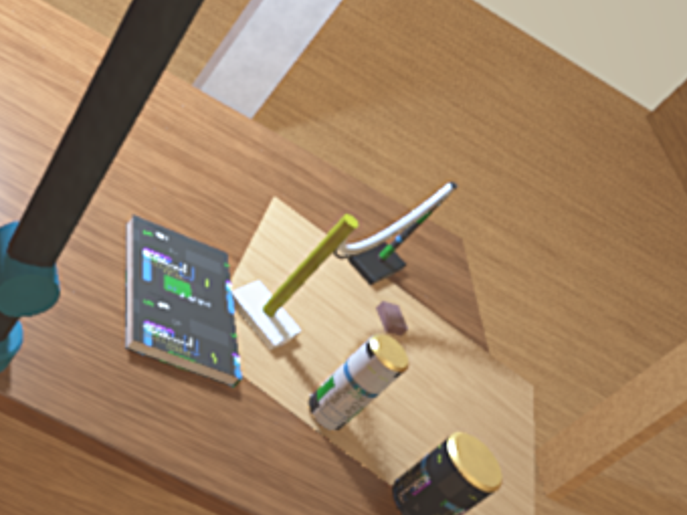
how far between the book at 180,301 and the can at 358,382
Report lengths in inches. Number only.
9.0
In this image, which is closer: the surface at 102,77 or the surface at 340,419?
surface at 102,77
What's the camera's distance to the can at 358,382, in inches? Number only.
44.3
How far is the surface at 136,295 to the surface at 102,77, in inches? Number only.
17.0
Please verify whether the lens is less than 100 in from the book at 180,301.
yes
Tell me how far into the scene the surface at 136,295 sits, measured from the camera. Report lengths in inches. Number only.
42.7
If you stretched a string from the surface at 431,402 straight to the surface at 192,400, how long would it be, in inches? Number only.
16.2
